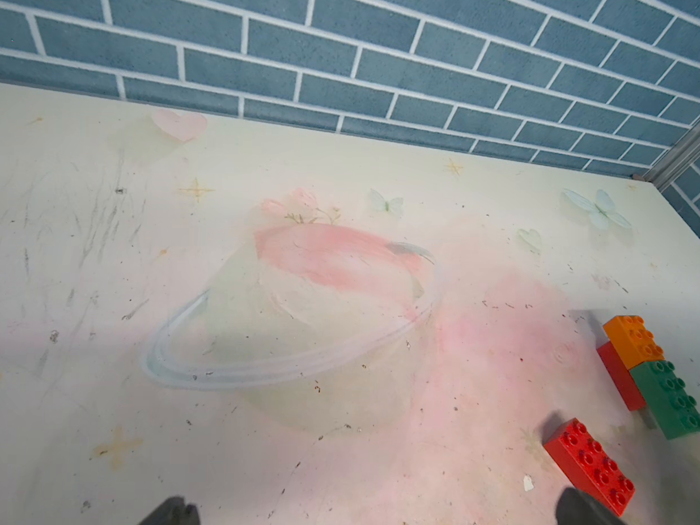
- What about the orange brick @ (633, 337), within 24 centimeters of the jaw tips?
- Nope.
- the depth at the dark green brick @ (667, 399)? A rough figure will do.
- 34 centimeters.
- Check: the dark green brick @ (667, 399) lies to the left of the end effector?
- Nope.
